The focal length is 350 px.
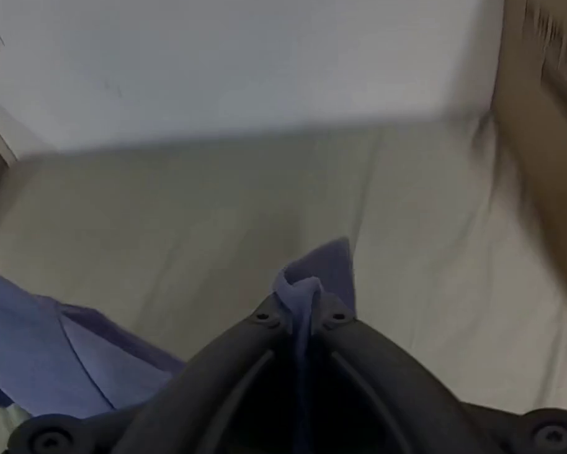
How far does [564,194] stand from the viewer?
0.440m

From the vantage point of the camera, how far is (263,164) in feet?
2.390

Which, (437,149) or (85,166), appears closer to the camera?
(437,149)

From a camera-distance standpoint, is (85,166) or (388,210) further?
(85,166)

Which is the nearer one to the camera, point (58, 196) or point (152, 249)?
point (152, 249)

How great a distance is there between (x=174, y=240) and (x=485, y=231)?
0.544 meters

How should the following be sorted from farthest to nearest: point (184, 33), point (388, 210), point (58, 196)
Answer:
point (58, 196) > point (184, 33) > point (388, 210)

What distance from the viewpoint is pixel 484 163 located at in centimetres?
61.3

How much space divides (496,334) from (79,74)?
1031 mm

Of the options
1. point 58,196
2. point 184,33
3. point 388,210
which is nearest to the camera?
point 388,210

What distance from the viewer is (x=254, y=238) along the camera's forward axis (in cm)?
61.0

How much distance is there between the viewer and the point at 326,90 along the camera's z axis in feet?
2.417

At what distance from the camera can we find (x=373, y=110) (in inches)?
30.04

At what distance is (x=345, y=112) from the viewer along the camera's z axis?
2.548ft

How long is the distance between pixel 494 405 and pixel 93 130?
1.082 meters

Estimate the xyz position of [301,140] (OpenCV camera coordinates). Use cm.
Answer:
(4.0, -18.8, 75.7)

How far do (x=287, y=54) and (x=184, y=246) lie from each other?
1.445 ft

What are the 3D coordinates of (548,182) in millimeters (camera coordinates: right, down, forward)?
(451, -53, 491)

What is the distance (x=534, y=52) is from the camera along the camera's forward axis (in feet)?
1.499

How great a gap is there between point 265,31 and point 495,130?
1.794 feet

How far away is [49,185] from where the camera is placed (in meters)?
0.839

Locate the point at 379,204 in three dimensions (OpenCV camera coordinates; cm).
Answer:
(16.8, -3.6, 60.6)

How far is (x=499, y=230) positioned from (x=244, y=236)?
0.435 meters
